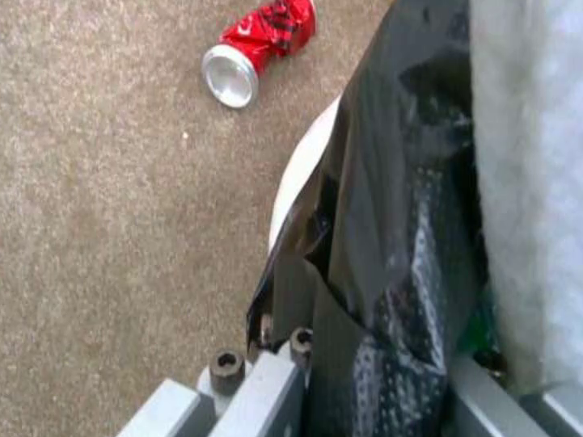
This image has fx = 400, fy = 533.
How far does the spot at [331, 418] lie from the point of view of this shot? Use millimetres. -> 78 mm.
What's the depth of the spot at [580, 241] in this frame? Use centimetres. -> 6.9 cm.
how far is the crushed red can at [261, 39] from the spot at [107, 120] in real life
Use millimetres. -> 154 mm.
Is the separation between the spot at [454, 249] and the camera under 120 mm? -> Yes.
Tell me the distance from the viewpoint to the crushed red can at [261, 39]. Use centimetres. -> 38.3 cm.
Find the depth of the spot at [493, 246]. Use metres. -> 0.076 m.
